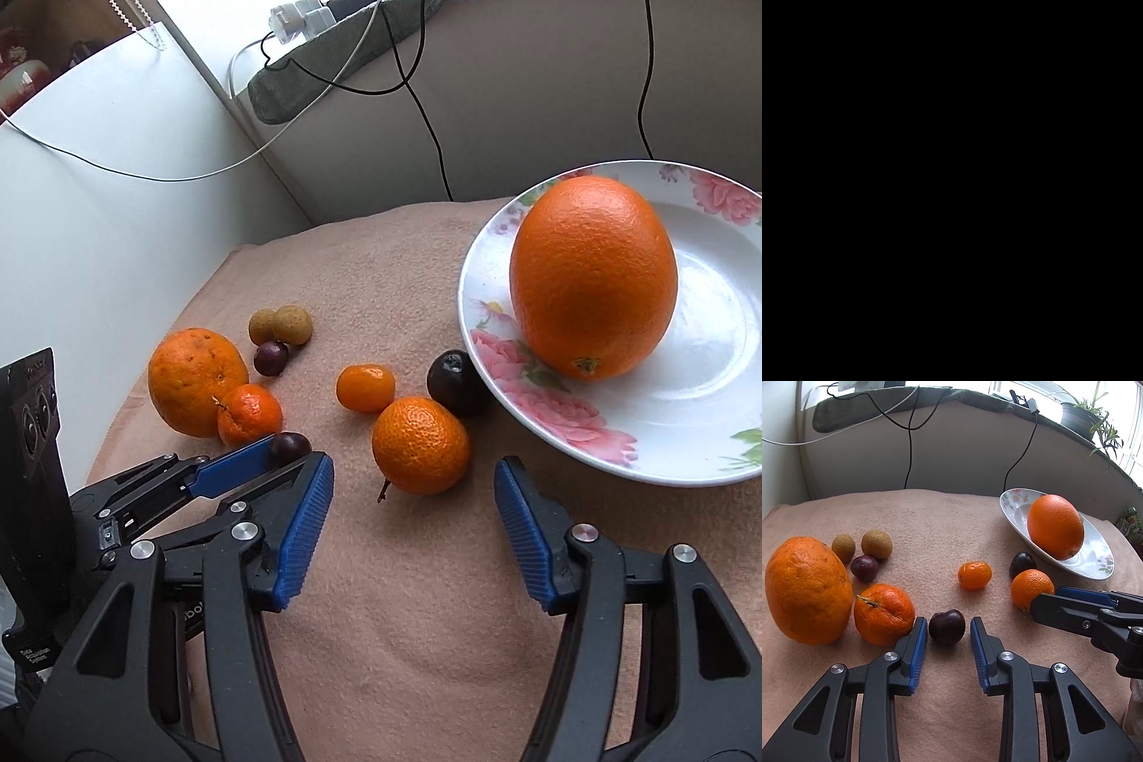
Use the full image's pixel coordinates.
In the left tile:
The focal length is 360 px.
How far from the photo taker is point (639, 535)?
88 mm

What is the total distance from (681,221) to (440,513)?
185 millimetres

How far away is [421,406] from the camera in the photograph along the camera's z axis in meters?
0.126

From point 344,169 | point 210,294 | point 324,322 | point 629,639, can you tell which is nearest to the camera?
point 629,639

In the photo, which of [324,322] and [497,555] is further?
[324,322]

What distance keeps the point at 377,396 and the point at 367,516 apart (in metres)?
0.054

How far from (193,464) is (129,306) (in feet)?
0.958

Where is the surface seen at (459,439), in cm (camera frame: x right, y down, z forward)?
(2.7, 2.1, 12.2)

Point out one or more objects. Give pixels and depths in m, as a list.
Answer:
- mandarin [421,444]: 0.118 m

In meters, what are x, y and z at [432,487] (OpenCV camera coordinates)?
(0.018, 0.038, 0.122)

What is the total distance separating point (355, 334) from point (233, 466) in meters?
0.103

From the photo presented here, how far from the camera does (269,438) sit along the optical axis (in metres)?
0.180

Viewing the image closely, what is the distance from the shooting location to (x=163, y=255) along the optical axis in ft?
1.196

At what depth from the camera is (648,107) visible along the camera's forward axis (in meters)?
0.187

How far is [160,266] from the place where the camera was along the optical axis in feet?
1.191

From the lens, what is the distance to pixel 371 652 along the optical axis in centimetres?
10.7

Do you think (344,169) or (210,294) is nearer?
(210,294)

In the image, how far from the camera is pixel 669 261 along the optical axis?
81 millimetres
